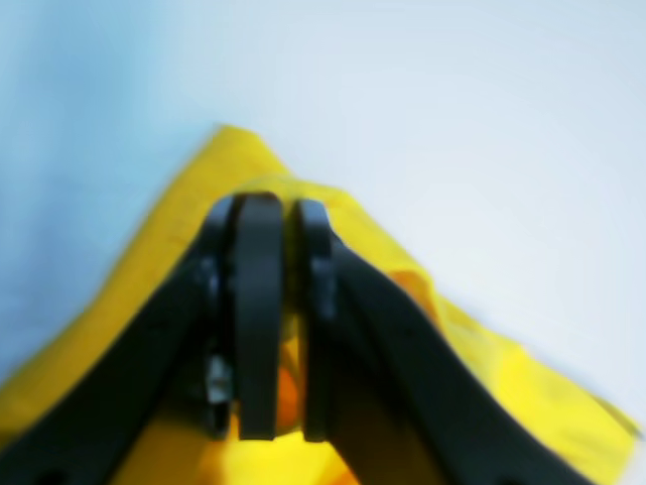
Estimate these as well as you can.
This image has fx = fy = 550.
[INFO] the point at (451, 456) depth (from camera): 6.0 centimeters.
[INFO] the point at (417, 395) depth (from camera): 7.0 centimeters.
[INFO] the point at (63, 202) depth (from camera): 23.8 centimeters.
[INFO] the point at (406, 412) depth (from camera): 6.8 centimeters.
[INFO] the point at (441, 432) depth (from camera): 6.4 centimeters.
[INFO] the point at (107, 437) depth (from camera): 6.1 centimeters.
